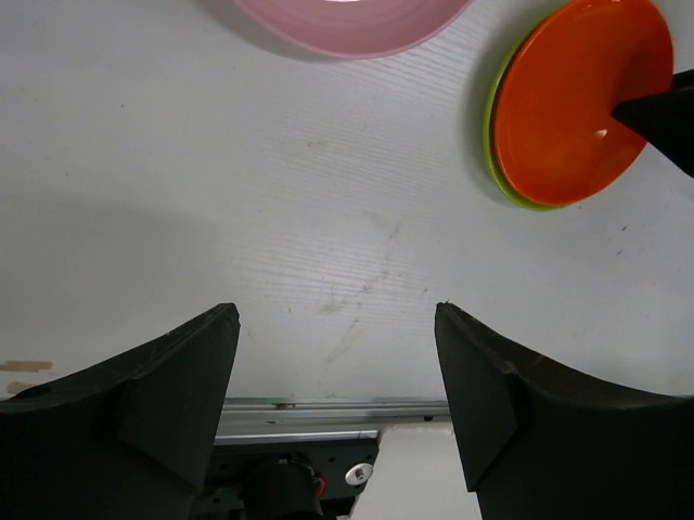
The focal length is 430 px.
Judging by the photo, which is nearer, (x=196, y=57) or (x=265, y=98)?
(x=196, y=57)

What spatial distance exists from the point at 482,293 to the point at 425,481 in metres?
0.239

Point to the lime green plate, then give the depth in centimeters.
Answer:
(488,142), 30.9 centimeters

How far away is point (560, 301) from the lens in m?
0.429

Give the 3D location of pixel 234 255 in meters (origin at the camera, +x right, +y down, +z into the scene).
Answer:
(-0.080, -0.008, 0.296)

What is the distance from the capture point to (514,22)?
29.1 cm

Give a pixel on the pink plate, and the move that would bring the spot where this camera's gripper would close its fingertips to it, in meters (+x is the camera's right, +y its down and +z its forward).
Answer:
(347,22), offset (0.004, -0.161, 0.100)

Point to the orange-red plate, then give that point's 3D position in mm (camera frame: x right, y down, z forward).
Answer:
(580, 98), at (179, -130, 325)

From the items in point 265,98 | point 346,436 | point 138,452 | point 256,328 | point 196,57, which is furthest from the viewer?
point 346,436

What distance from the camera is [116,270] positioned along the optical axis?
27.4cm

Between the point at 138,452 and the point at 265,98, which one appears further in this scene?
the point at 265,98

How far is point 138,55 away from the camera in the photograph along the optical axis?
0.755 ft

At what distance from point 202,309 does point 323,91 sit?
0.172 meters

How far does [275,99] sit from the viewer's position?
0.262 metres

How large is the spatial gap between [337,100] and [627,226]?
0.323m

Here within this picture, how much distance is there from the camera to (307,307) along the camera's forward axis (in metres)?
0.333

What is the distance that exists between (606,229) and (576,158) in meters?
0.101

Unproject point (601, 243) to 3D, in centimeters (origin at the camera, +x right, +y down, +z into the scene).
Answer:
(24.6, -2.3, 41.3)

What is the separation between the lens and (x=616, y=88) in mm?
327

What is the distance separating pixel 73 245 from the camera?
259mm
